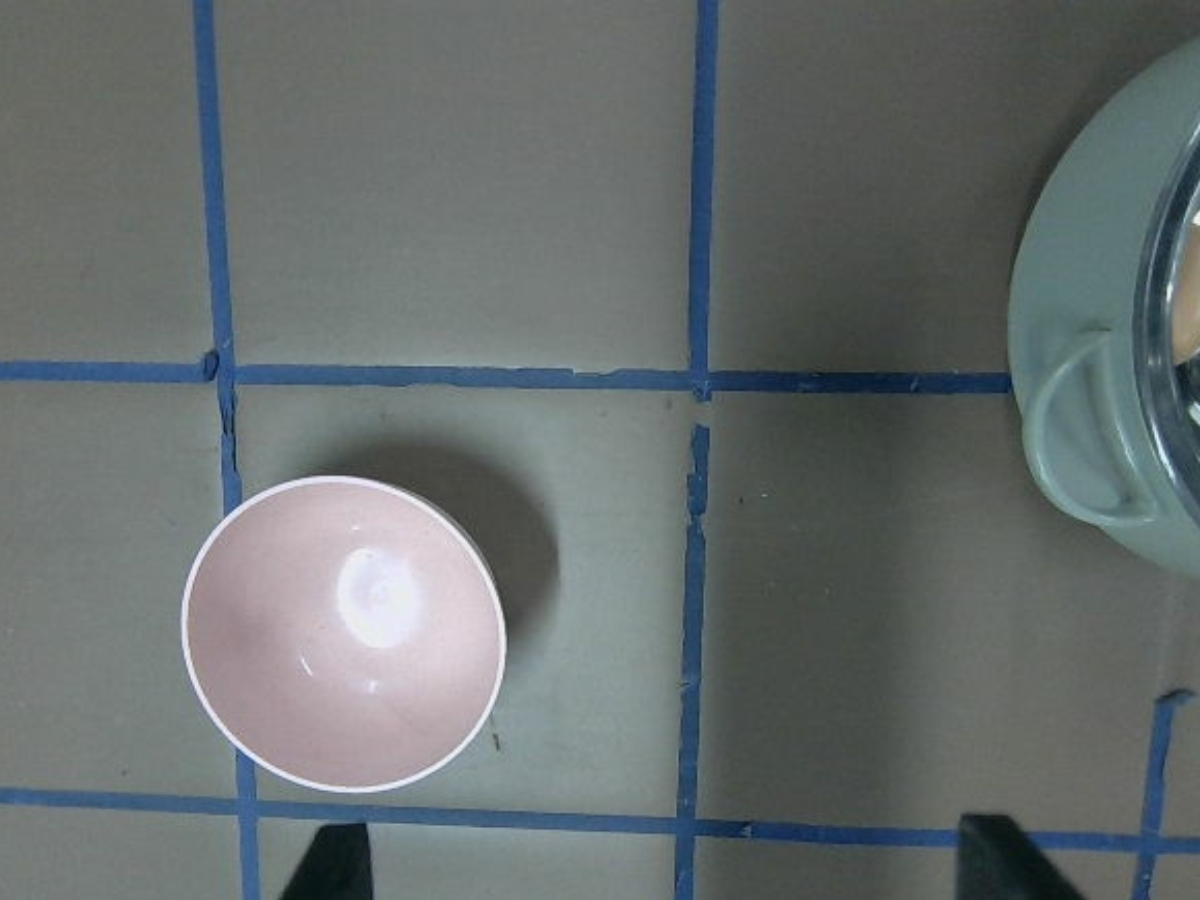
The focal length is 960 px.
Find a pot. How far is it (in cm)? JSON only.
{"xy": [1130, 429], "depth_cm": 34.2}
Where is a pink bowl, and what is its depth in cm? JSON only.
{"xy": [344, 640], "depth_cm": 49.8}
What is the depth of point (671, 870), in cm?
51.6
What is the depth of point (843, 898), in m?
0.513
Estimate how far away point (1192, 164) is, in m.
0.320
